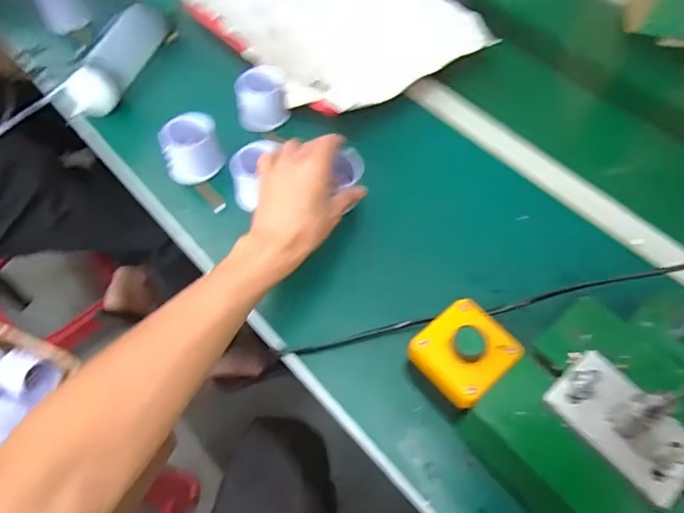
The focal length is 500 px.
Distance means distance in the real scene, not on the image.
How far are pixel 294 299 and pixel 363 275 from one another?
0.077m

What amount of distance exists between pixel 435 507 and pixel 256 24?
0.616 metres

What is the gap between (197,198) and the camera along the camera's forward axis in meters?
0.548

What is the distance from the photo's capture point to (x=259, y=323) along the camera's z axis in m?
0.479

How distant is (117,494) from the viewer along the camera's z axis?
0.294 meters

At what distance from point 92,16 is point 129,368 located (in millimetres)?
643

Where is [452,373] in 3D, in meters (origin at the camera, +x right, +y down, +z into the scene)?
(0.090, 0.095, 0.399)

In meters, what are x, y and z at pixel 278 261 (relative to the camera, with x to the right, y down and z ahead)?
(-0.052, 0.004, 0.406)

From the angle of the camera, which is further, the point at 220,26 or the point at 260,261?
the point at 220,26

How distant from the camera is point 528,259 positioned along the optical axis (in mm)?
513

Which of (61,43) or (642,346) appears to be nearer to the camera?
(642,346)

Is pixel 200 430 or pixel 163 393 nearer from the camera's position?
pixel 163 393

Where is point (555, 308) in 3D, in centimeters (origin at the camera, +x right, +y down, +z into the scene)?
(19.5, 4.7, 44.9)

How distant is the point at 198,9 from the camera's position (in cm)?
65.4

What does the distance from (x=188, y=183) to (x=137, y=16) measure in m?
0.276

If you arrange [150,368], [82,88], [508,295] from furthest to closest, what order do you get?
[82,88] > [508,295] > [150,368]

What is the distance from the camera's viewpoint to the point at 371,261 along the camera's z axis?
0.532 meters

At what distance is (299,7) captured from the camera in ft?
2.291

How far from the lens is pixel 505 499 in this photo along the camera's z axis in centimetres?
39.8

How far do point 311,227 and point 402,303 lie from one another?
0.135 m

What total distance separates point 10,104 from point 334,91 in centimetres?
50.1

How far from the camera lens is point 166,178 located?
558 millimetres

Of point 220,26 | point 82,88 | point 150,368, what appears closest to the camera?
point 150,368
